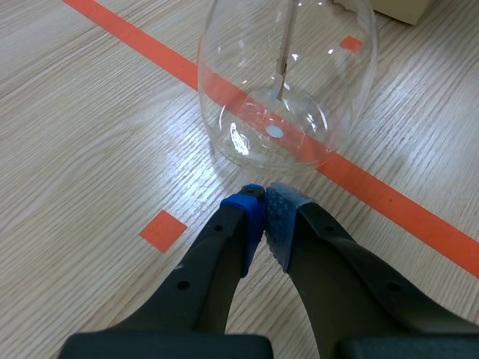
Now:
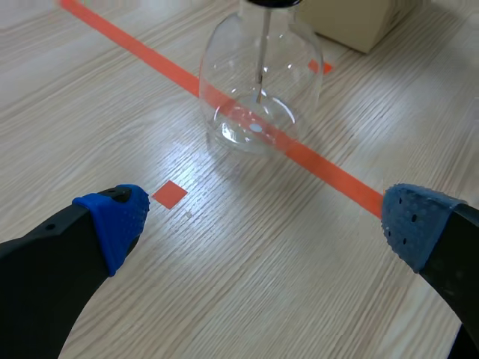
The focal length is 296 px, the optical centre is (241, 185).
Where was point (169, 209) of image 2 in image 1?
[163, 253]
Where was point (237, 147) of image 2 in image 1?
[251, 161]
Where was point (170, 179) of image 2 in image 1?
[163, 209]
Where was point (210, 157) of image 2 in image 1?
[216, 175]
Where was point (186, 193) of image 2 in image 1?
[185, 228]
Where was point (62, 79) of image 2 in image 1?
[24, 72]
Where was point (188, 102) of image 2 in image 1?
[186, 99]
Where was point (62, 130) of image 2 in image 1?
[23, 141]
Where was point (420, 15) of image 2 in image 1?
out of view
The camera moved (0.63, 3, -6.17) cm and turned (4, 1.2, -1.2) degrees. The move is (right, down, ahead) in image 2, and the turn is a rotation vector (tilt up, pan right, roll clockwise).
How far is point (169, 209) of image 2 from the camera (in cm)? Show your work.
Same point in image 1: (163, 253)
Lens distortion: small
With the camera's turn undone = (163, 253) rotated by (-4, -1.2, 1.2) degrees = (153, 274)
Disparity in y = 274 − 209 = 65 px
Pixels from centre = 274 − 185 = 89 px
Depth = (focal length × move down − pixels from centre × move ahead) ÷ disparity = (296 × 3 − 89 × (-6.17)) ÷ 65 = (888 − (-549.13)) ÷ 65 = 1437.13 ÷ 65 = 22.1 cm
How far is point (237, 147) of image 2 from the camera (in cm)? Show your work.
Same point in image 1: (251, 161)
Lens distortion: small
With the camera's turn undone = (251, 161) rotated by (-4, -1.2, 1.2) degrees = (245, 182)
Disparity in y = 182 − 147 = 35 px
Pixels from centre = 182 − 185 = -3 px
Depth = (focal length × move down − pixels from centre × move ahead) ÷ disparity = (296 × 3 − (-3) × (-6.17)) ÷ 35 = (888 − 18.51) ÷ 35 = 869.49 ÷ 35 = 24.8 cm
